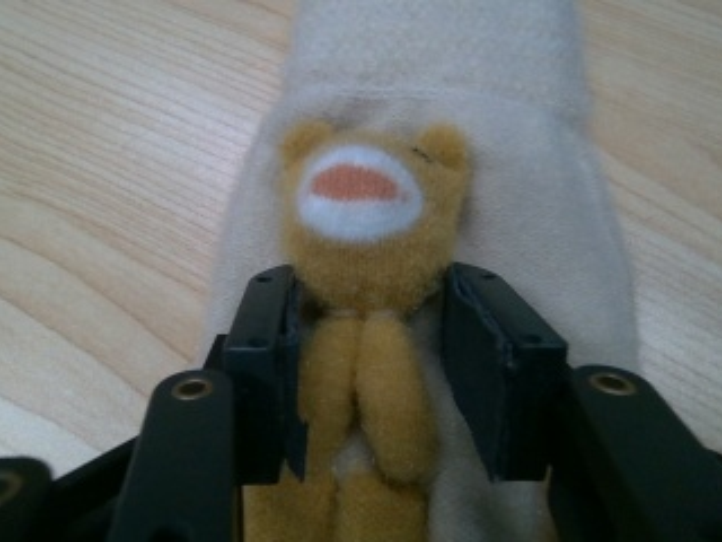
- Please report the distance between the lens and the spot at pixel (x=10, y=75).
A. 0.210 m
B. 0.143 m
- B.
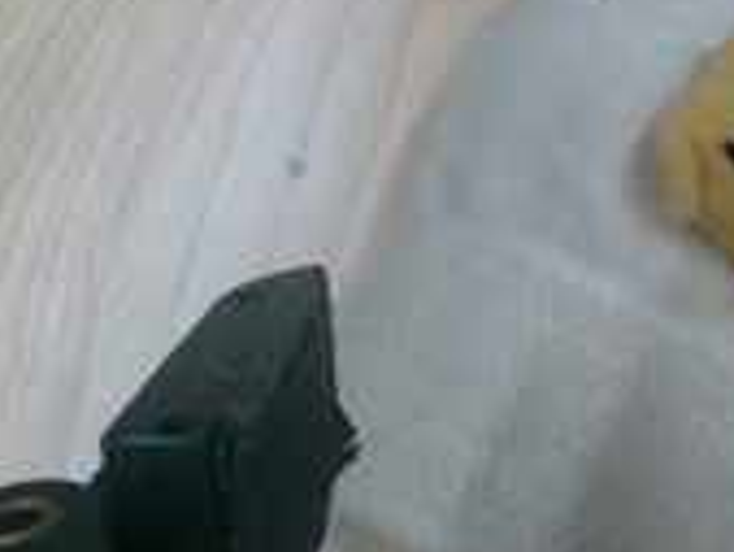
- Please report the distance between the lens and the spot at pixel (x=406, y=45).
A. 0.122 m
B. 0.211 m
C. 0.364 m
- B.
